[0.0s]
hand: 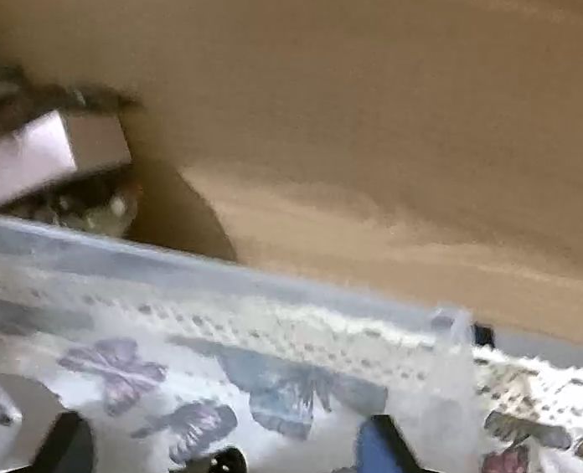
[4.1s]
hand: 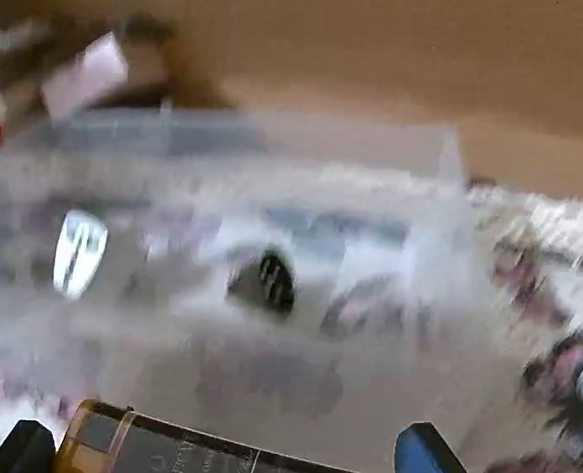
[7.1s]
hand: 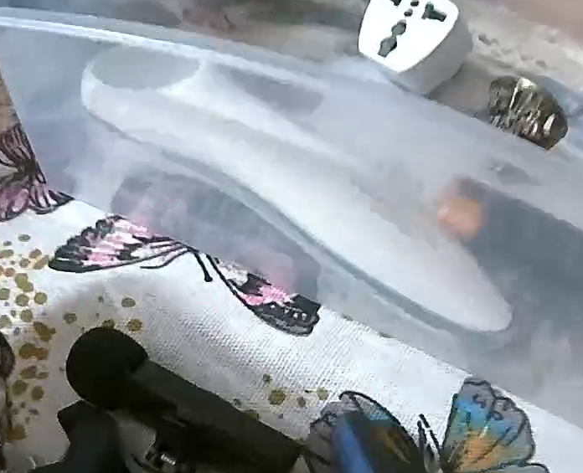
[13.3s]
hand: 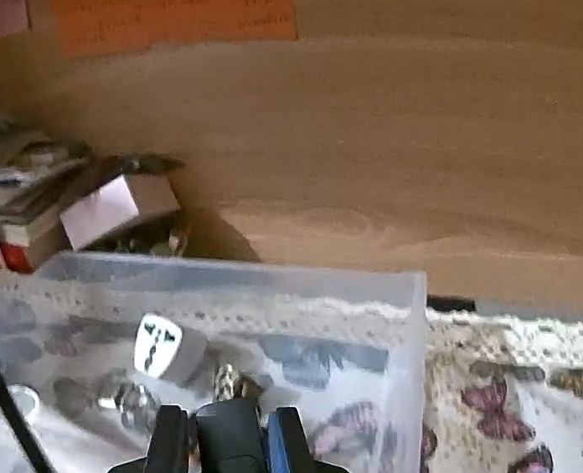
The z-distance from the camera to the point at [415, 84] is thirty-six centimetres.
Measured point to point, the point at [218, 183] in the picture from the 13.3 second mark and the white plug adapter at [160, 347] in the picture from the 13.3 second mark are seventeen centimetres apart.
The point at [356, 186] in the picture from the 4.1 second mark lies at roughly thirty-four centimetres from the camera.
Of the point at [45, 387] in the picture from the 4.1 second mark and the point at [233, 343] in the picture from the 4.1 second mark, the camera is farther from the point at [45, 387] in the picture from the 4.1 second mark.
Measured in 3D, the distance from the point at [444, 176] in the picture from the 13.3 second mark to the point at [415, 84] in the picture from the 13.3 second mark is seven centimetres.
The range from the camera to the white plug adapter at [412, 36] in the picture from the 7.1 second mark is eighteen centimetres.
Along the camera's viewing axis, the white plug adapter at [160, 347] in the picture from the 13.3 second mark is thirty-one centimetres out.
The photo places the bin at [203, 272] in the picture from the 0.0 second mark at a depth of twenty-two centimetres.
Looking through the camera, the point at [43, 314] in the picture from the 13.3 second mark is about thirty-four centimetres away.
